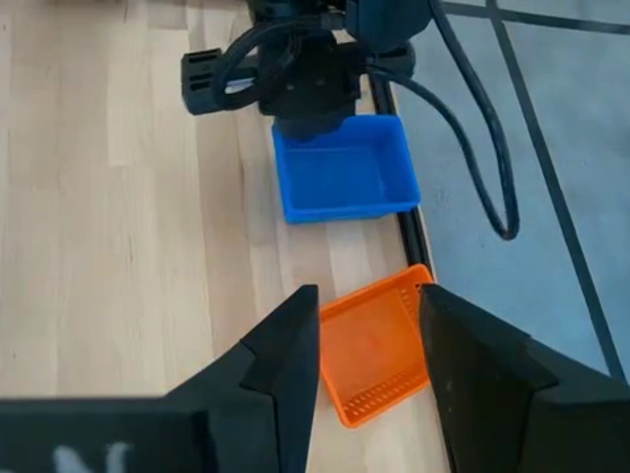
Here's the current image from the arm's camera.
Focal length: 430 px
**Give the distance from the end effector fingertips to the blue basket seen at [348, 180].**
Around 43.4 centimeters

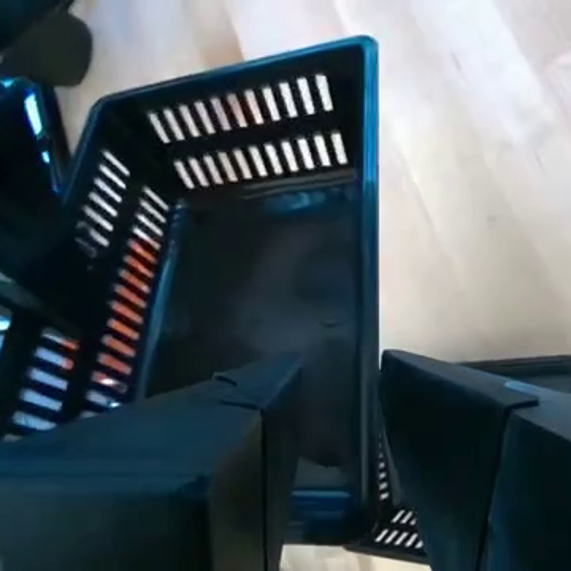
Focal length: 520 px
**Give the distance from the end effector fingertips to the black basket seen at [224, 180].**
Around 14.5 centimeters

